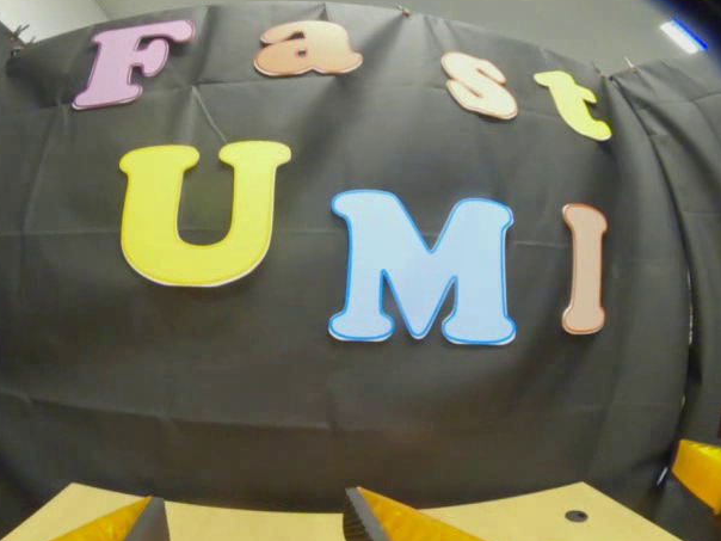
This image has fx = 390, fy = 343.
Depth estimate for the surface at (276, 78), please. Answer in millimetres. 824
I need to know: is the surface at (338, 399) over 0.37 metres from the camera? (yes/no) yes
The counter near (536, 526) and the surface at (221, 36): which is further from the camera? surface at (221, 36)
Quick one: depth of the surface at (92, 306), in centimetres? 61.8
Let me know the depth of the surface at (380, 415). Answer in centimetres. 69.0
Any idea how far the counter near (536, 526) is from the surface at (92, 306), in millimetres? 1040
